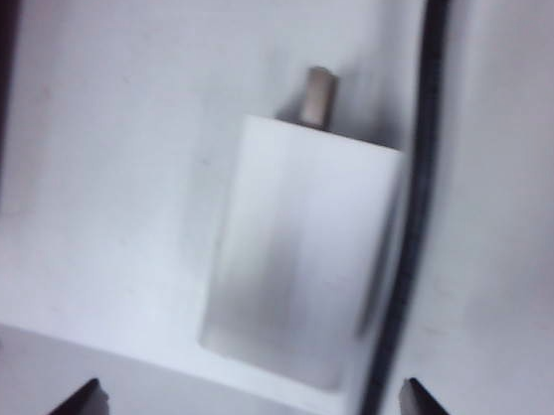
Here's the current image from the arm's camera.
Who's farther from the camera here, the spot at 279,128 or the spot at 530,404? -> The spot at 530,404.
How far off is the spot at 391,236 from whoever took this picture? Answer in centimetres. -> About 14 centimeters.
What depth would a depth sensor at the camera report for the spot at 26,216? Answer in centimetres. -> About 18 centimeters.
